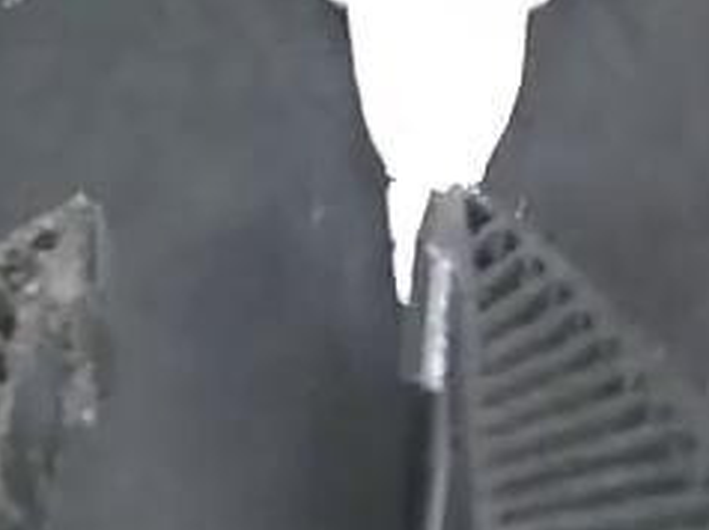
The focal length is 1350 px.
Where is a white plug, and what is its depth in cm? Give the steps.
Position in the image: (436, 28)
Opposite edges: (355, 71), (526, 30)
Span in the image = sqrt((526 - 355)^2 + (71 - 30)^2) = 176 px
Real span: about 2.0 cm
Depth = focal length * real span / span in the image = 1350 * 2.0 / 176 = 15.3 cm
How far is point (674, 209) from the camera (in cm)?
16.1
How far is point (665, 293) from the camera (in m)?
0.16
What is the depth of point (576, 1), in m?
0.16
